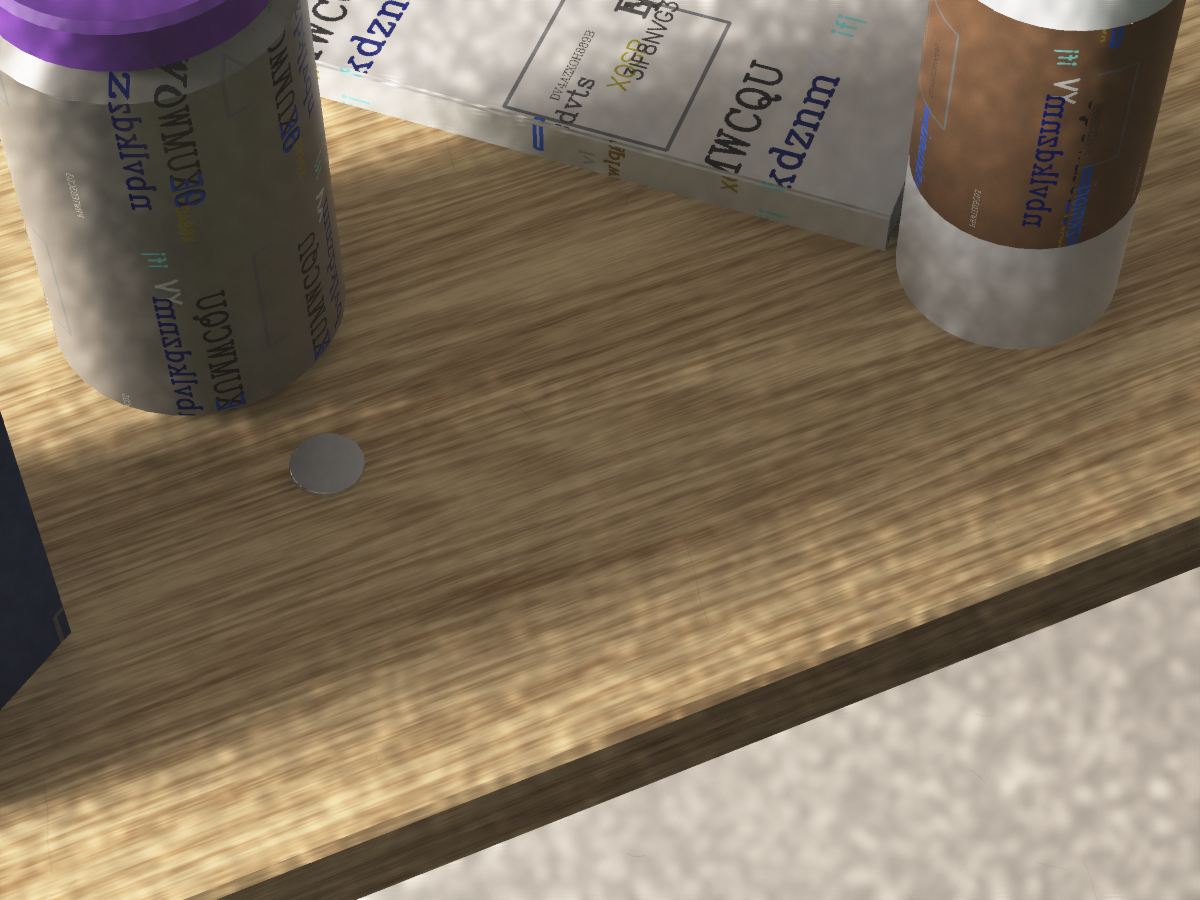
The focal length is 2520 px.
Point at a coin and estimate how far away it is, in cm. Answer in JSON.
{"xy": [327, 465], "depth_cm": 64.4}
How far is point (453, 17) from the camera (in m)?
0.725
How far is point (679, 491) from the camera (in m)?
0.641
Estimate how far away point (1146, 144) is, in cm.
62.5
